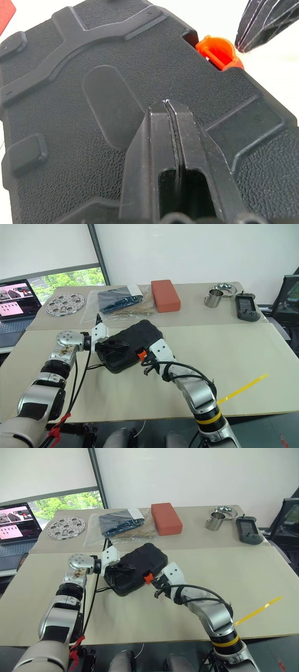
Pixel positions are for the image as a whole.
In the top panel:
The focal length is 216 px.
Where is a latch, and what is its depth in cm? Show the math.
Pixel: (217, 51)
Edge pixels: (203, 38), (238, 67)
Apparent span = sqrt((238 - 203)**2 + (67 - 38)**2) = 45 px
Physical span ~ 2.8 cm
Depth = focal length * physical span / apparent span = 216 * 2.8 / 45 = 13.4 cm
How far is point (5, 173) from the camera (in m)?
0.115
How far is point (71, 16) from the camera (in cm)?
18.3
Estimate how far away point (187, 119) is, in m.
0.072
